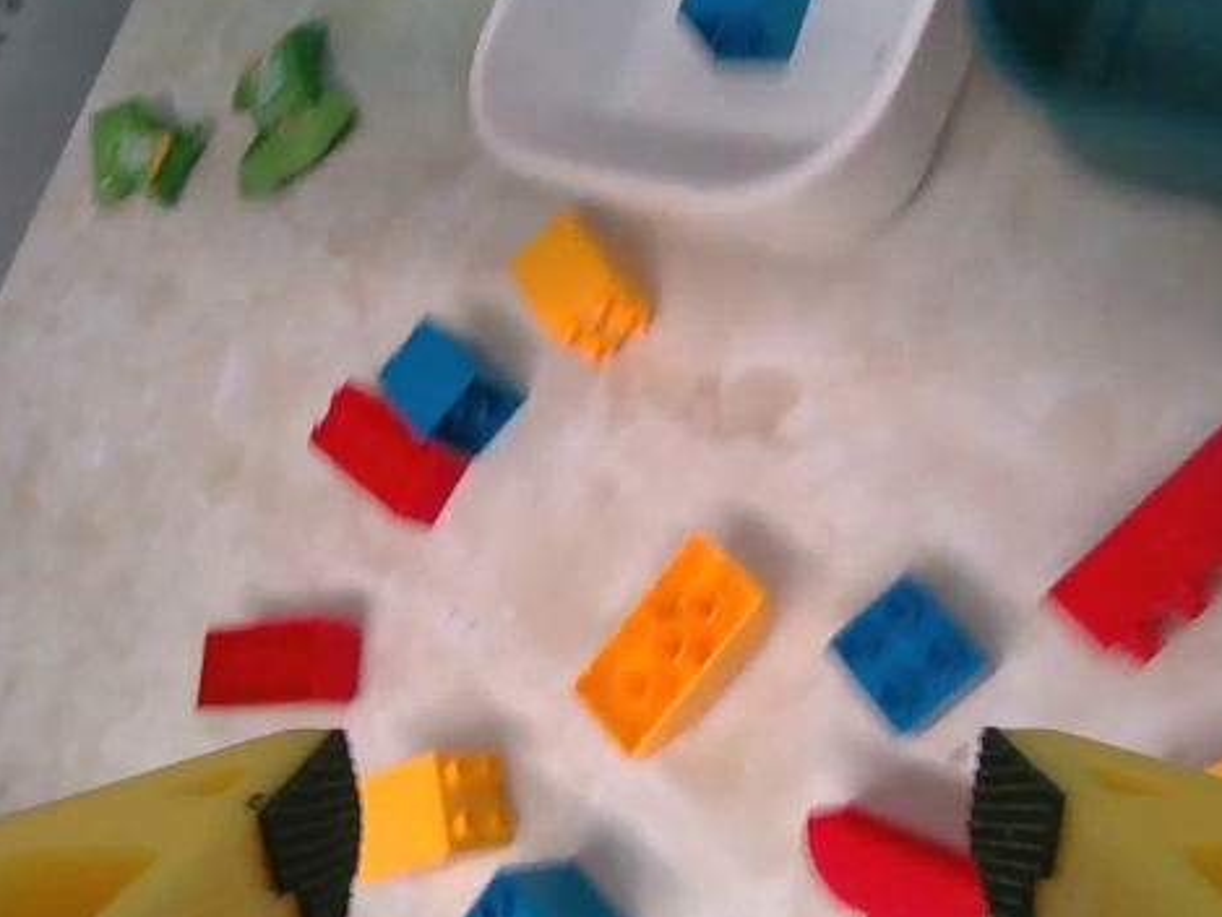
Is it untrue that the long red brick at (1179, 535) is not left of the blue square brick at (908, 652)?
no
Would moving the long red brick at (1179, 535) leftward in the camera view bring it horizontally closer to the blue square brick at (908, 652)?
yes
